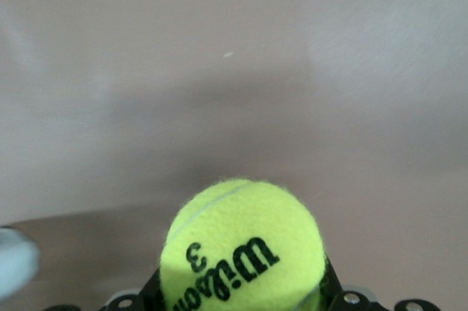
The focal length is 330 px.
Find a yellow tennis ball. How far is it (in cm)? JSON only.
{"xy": [243, 256], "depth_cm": 11.2}
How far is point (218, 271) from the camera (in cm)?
11.1
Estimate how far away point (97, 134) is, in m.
0.34
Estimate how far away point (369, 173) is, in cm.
31.7
